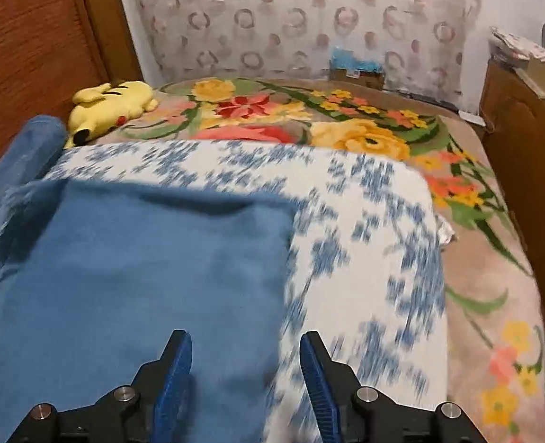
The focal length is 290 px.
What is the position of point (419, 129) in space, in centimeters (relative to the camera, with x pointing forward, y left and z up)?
(97.2, -54.5, 35.8)

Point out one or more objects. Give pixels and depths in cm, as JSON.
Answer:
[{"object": "floral blanket", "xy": [343, 122], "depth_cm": 96.6}, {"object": "yellow plush toy", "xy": [110, 102], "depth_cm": 94.3}, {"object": "pants", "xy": [114, 282], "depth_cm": 17.4}]

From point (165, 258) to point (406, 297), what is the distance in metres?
0.18

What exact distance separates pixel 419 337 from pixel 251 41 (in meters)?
2.00

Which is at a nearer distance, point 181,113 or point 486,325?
point 486,325

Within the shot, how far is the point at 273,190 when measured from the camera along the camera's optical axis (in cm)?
29.2

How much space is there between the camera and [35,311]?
0.500 feet

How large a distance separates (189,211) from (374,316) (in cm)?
16.0

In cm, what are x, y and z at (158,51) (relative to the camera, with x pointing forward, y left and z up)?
(181.3, 79.2, 128.6)

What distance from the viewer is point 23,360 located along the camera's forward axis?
125mm

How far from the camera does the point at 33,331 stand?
0.464 ft

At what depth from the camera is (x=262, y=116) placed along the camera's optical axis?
994 millimetres

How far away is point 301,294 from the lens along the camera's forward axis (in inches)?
8.30

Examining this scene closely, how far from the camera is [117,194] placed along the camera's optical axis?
0.24 m

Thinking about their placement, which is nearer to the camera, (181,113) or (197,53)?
(181,113)

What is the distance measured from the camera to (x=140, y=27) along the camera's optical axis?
1.66 metres

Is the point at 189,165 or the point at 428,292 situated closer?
the point at 428,292

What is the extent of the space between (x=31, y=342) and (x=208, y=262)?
0.14 meters
